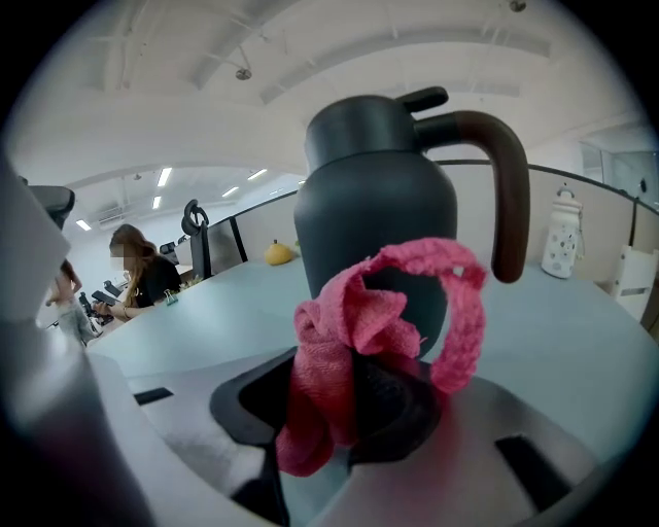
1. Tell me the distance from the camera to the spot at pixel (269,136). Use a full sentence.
Relative to the camera, the spot at pixel (269,136) sits at a depth of 99.8 in.
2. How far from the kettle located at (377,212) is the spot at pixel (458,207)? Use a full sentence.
Taking depth into account, the spot at pixel (458,207) and the kettle located at (377,212) are 15.5 in apart.
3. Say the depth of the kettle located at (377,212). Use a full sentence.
The picture puts the kettle located at (377,212) at a depth of 3.1 in.
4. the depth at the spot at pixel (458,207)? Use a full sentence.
Looking through the camera, the spot at pixel (458,207) is about 12.0 in away.
